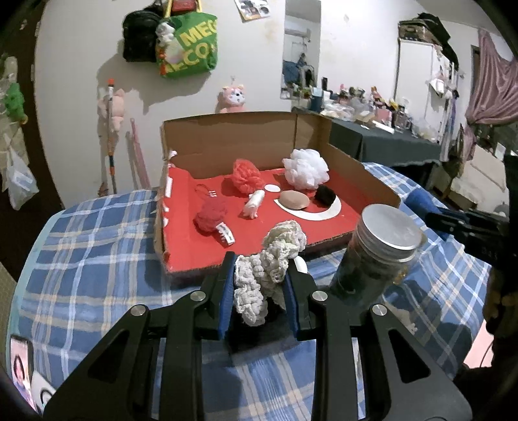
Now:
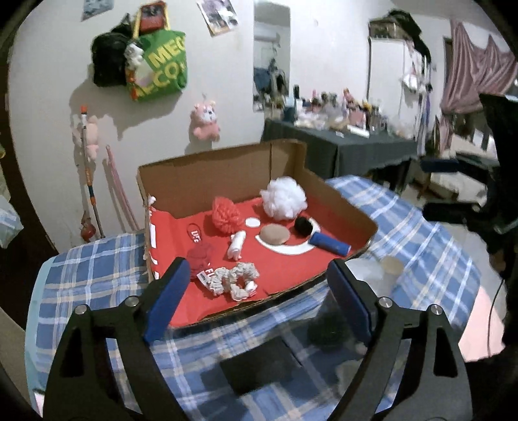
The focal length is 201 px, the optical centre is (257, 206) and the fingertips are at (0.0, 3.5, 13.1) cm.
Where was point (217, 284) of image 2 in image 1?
[230, 236]
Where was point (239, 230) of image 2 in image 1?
[258, 189]
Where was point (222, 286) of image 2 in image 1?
[234, 239]
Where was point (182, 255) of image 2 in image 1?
[197, 209]
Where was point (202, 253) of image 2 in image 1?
[218, 205]
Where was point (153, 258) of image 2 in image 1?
[165, 206]
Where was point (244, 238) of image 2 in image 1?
[263, 198]
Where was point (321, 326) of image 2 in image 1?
[339, 289]
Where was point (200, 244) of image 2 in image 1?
[217, 199]
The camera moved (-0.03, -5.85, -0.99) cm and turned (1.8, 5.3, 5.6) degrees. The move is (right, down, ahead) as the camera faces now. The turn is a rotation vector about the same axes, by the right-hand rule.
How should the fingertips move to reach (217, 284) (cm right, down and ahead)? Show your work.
Same point in image 1: (230, 236)
Lens distortion: too large to triangulate
Depth: about 25.8 cm
Right of the camera: about -5.5 cm
Down from the camera: about 10.7 cm
Offset = (right, down, depth) - fingertips = (-5.5, 10.7, 25.8) - (0.0, 3.5, 13.1) = (-5.5, 7.2, 12.7) cm
Between the fingers? no
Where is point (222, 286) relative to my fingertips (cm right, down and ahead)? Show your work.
Same point in image 1: (234, 239)
Lens distortion: too large to triangulate
Depth: about 26.5 cm
Right of the camera: about -4.9 cm
Down from the camera: about 11.2 cm
Offset = (right, down, depth) - fingertips = (-4.9, 11.2, 26.5) - (0.0, 3.5, 13.1) = (-4.9, 7.7, 13.4) cm
Between the fingers? no
